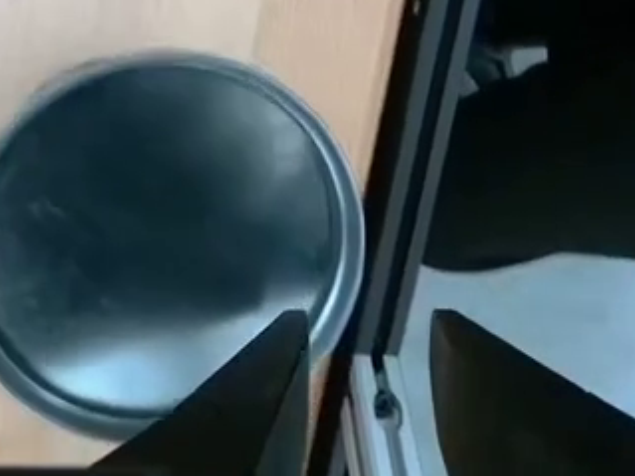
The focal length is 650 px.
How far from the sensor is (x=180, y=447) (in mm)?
62

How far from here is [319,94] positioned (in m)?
0.214

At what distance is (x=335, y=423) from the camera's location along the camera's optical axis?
24.5 cm

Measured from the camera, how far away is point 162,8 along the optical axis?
18.7cm

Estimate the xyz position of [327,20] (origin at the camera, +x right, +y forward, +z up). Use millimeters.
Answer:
(3, 208, 71)

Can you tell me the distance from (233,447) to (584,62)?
1.596ft

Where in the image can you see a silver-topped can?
(160, 236)

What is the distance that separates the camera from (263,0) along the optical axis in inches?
7.81

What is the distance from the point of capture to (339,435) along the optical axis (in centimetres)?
24.1

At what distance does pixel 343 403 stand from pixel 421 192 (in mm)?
84

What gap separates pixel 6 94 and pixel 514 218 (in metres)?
0.413

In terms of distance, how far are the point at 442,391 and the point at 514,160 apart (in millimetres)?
418

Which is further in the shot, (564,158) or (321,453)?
(564,158)

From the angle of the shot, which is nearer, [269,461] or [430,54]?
[269,461]

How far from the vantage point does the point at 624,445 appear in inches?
2.49

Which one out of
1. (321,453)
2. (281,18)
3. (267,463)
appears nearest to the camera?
(267,463)

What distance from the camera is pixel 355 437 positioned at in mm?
234

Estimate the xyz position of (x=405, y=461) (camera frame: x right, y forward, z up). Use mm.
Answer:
(31, 229, -78)
